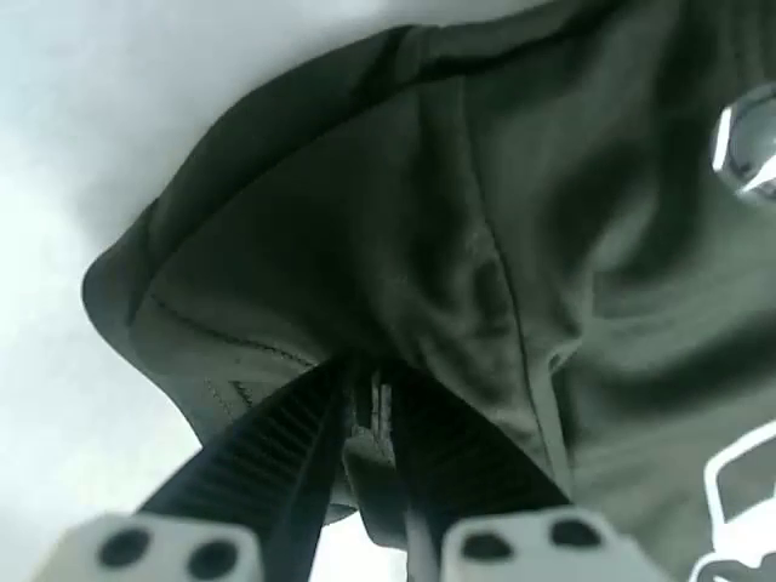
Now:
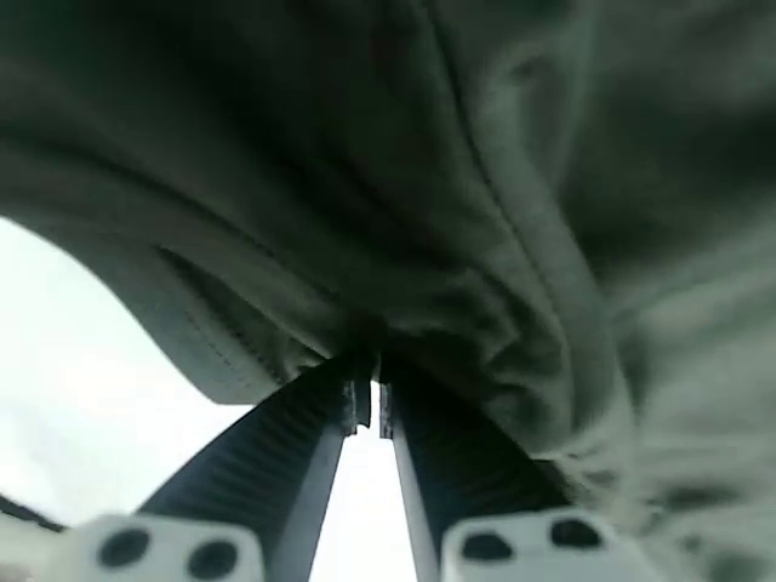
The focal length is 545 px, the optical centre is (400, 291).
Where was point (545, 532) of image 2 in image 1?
on the gripper
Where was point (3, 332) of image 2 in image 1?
[25, 449]
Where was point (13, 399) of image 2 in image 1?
out of view
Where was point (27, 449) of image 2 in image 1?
out of view
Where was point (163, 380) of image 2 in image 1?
hidden
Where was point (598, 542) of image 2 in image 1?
on the gripper
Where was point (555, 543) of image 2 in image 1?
on the gripper
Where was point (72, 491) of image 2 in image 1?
out of view
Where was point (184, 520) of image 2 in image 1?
on the gripper
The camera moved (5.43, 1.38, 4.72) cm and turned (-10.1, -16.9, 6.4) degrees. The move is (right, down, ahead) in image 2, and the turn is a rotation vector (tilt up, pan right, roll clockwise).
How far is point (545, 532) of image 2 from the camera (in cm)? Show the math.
Same point in image 1: it moves with the camera, so can't triangulate
Depth by eye ≈ 7.5 cm
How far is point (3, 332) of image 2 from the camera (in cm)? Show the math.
Same point in image 1: (25, 449)
Lens distortion: small
With the camera's turn undone = (25, 449) rotated by (10.1, 16.9, -6.4) degrees = (246, 361)
Parallax in x = 246 − 3 = 243 px
Pixels from centre = 246 − 400 = -154 px
Depth = (focal length × move right − pixels from centre × move ahead) ÷ parallax = (545 × 5.43 − (-154) × 4.72) ÷ 243 = (2959.35 − (-726.88)) ÷ 243 = 3686.23 ÷ 243 = 15.2 cm
